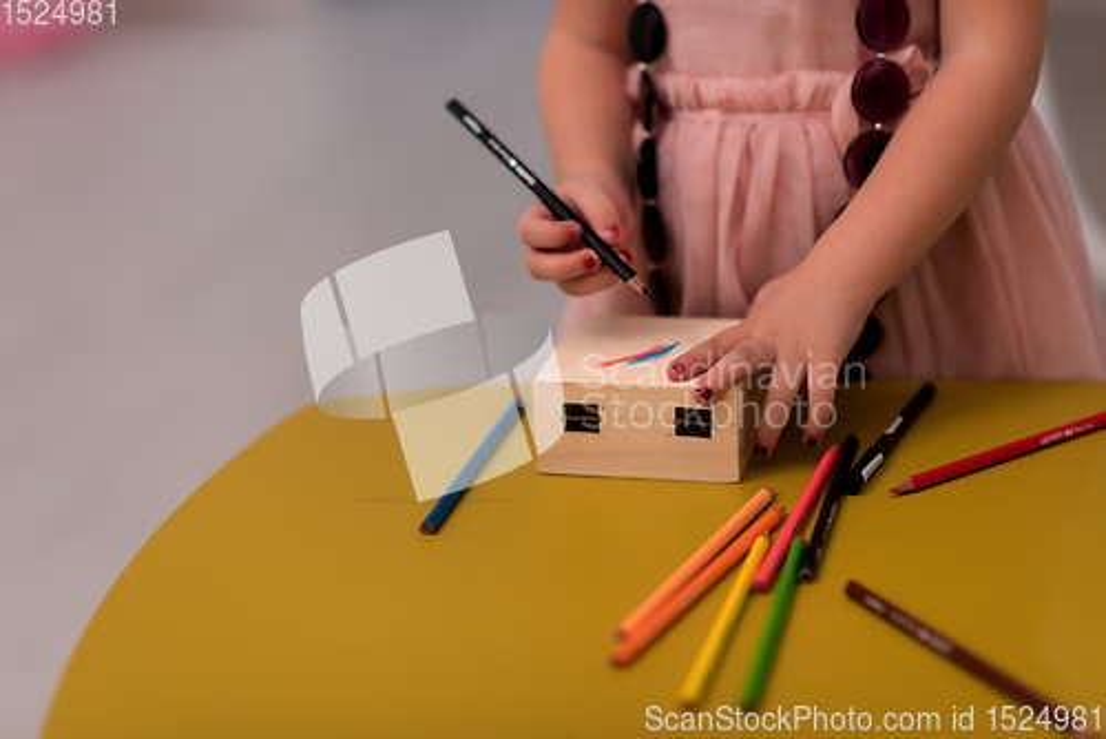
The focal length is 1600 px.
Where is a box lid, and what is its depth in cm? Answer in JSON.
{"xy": [624, 344], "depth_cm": 107.5}
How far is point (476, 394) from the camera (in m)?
1.155
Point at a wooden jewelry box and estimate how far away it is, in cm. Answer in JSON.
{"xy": [638, 406], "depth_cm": 101.2}
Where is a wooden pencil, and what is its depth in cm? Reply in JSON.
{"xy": [722, 631], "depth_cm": 85.6}
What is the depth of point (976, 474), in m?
1.011
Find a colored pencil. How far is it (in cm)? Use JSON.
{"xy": [547, 195], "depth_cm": 113.8}
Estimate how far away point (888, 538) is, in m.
0.947
